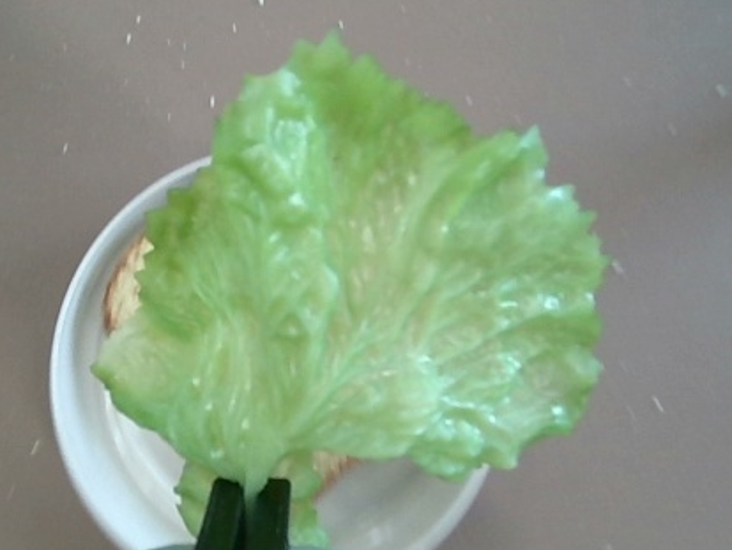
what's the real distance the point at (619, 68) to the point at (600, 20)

1.1 in

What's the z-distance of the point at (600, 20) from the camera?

14.3 in

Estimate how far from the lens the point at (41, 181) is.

12.7 in

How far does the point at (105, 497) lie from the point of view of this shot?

10.9 in

